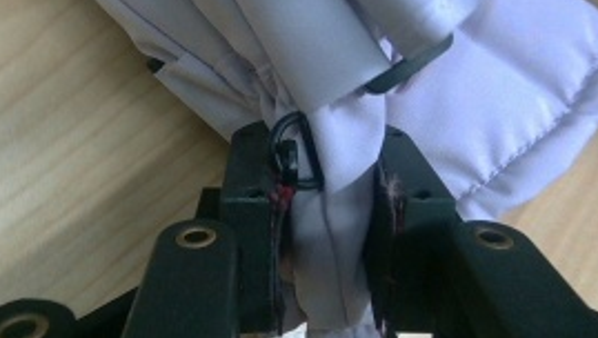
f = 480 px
Input: Could you figure out which of pixel <54, 125> and the padded lilac-and-white ski gloves @ <376, 23> is farther away? Answer in a sentence.
Output: Between pixel <54, 125> and the padded lilac-and-white ski gloves @ <376, 23>, the one lying at greater depth is pixel <54, 125>.
Input: Give me the range from the camera to pixel <452, 201>. Answer in a sentence.
Output: The distance from the camera to pixel <452, 201> comes out to 77 mm.
Input: Checking: how far is pixel <439, 192> from my camera right now? Answer in a sentence.
Output: Measured from the camera, pixel <439, 192> is 79 mm away.
